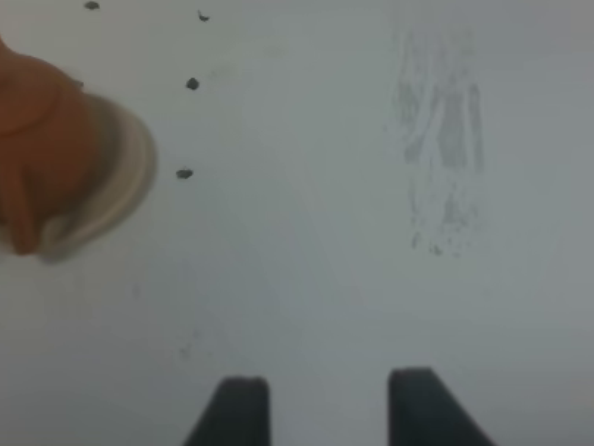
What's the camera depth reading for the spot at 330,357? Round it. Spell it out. sixteen inches
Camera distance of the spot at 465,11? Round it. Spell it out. twenty-two inches
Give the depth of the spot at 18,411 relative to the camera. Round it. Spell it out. fifteen inches
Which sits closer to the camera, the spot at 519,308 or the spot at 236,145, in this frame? the spot at 519,308
